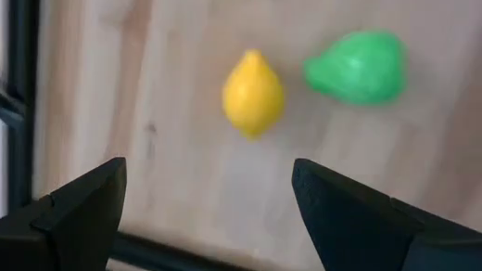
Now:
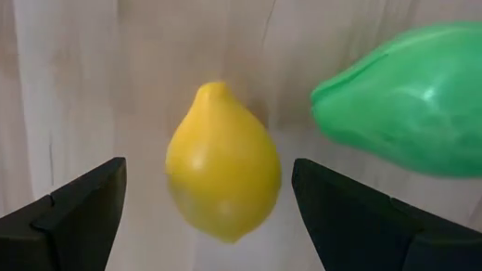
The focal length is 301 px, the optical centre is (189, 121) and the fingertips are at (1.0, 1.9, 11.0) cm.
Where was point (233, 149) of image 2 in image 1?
[262, 87]
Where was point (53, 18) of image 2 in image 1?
[173, 11]
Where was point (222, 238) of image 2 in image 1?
[249, 133]
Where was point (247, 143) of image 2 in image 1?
[269, 85]
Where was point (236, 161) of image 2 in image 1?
[263, 93]
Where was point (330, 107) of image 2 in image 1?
[314, 69]
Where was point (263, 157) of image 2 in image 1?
[277, 93]
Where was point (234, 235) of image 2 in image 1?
[255, 132]
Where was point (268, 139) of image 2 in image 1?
[280, 83]
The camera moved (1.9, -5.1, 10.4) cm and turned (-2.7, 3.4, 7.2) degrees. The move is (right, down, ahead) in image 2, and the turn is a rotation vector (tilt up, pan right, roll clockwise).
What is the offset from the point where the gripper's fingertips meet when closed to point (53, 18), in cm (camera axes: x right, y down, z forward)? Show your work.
Same point in image 1: (173, 11)
Lens distortion: small
With the camera's turn undone = (173, 11) rotated by (2.7, -3.4, -7.2) degrees = (140, -2)
Shift in x = 140 - 53 = 87 px
Pixels from centre = 140 - 189 = -49 px
Depth = (focal length × move right - pixels from centre × move ahead) / shift = (301 × 1.9 - (-49) × 10.4) / 87 = (571.9 - (-509.6)) / 87 = 1081.5 / 87 = 12.4 cm
Right of the camera = (x - centre x) × depth / focal length = (53 - 189) × 12.4 / 301 = -5.6 cm
Down from the camera = (y - centre y) × depth / focal length = (18 - 121) × 12.4 / 301 = -4.2 cm
From the fingertips = (right, down, depth) - fingertips = (-5.6, -4.2, 12.4) - (1.0, 1.9, 11.0) = (-6.6, -6.1, 1.4) cm
Would the fingertips close on that exact spot? no
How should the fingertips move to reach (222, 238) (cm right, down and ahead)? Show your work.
Same point in image 1: (249, 133)
Lens distortion: small
With the camera's turn undone = (249, 133) rotated by (2.7, -3.4, -7.2) degrees = (231, 112)
Shift in y = 112 - 238 = -126 px
Pixels from centre = 112 - 121 = -9 px
Depth = (focal length × move down - pixels from centre × move ahead) / shift = (301 × (-5.1) - (-9) × 10.4) / (-126) = (-1535.1 - (-93.6)) / (-126) = -1441.5 / (-126) = 11.4 cm
Right of the camera = (x - centre x) × depth / focal length = (222 - 189) × 11.4 / 301 = 1.2 cm
Down from the camera = (y - centre y) × depth / focal length = (238 - 121) × 11.4 / 301 = 4.4 cm
From the fingertips = (right, down, depth) - fingertips = (1.2, 4.4, 11.4) - (1.0, 1.9, 11.0) = (0.2, 2.5, 0.4) cm
Would the fingertips close on that exact spot? no
